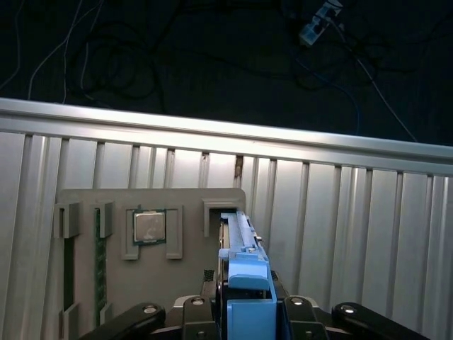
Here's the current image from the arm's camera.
[request] Poking the processor chip @ (148, 222) so it moves toward the image's vertical centre line: right or left side?
A. left
B. right
[reply] A
[request] If you stood in front of the camera facing into its lens, which hand would be on the side of the processor chip @ (148, 222): right or left?
A. right
B. left
[reply] A
